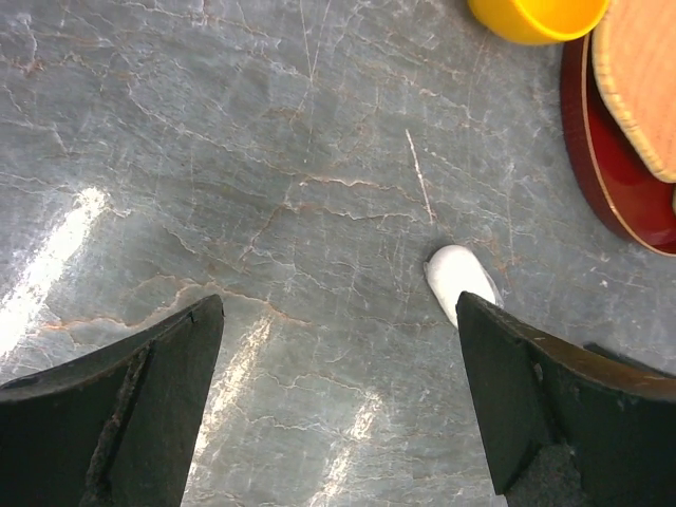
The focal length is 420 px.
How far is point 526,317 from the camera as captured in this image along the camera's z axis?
35.0 cm

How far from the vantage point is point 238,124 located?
242 mm

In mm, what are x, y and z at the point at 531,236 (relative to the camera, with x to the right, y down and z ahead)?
(158, -16, 347)

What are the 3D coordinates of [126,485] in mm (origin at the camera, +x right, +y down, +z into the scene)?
(-45, 48, 85)

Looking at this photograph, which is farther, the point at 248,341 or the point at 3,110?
the point at 248,341

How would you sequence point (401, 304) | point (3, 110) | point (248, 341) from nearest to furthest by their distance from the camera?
1. point (3, 110)
2. point (248, 341)
3. point (401, 304)

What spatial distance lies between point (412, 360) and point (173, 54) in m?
0.249

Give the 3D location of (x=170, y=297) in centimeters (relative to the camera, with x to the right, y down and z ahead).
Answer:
(-9.7, 2.4, 23.2)

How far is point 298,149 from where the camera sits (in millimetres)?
258

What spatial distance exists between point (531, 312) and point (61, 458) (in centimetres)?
35.4

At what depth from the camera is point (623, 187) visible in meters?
0.387

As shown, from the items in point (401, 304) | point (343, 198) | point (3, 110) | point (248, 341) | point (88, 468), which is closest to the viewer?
point (88, 468)

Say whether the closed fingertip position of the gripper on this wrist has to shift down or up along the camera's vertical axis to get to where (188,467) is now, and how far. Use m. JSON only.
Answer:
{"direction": "down", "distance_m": 0.043}

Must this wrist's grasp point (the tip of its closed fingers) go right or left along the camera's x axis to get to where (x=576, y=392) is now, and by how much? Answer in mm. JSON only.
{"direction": "right", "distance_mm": 44}

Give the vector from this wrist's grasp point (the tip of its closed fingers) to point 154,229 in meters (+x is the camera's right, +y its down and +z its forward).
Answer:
(-0.102, -0.032, 0.077)

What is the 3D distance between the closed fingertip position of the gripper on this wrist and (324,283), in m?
0.122

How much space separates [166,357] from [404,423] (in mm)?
240

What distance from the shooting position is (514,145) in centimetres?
33.3

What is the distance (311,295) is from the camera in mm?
267

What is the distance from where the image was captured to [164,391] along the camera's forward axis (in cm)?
10.1

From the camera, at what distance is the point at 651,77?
38.2 cm

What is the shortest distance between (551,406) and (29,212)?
236mm

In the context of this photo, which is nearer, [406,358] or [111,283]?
[111,283]

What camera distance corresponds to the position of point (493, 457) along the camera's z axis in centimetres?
11.4

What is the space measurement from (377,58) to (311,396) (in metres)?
0.229

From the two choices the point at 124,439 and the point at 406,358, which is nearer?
the point at 124,439

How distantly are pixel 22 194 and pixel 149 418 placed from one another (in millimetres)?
169
